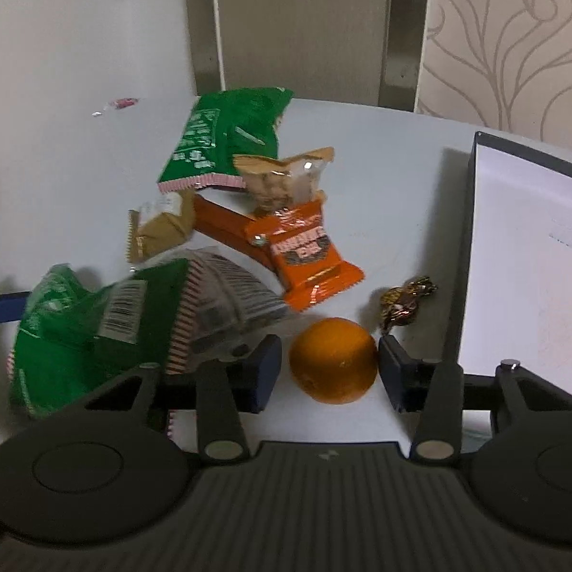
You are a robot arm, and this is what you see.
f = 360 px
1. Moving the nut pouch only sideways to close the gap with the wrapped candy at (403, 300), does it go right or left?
Right
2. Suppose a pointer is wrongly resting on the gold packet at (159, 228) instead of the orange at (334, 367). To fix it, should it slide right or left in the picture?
Right
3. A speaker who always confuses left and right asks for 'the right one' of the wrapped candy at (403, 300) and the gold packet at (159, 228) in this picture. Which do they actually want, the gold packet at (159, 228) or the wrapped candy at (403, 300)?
The gold packet
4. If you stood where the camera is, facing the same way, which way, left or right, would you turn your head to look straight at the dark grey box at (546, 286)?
Right
